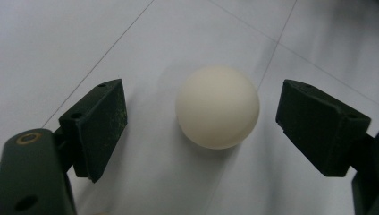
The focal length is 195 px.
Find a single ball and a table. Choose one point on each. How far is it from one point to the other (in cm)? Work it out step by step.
Single ball: at (217, 106), depth ≈ 7.7 cm
Table: at (90, 40), depth ≈ 11.4 cm
Difference across the image ≈ 8.0 cm
Depth difference = 11.4 − 7.7 = 3.7 cm
Straight-line distance = √(difference across the image² + depth difference²) = √(8.0² + 3.7²) = 8.8 cm
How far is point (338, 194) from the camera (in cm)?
11.8
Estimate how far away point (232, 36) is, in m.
0.139
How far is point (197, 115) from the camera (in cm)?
8.0
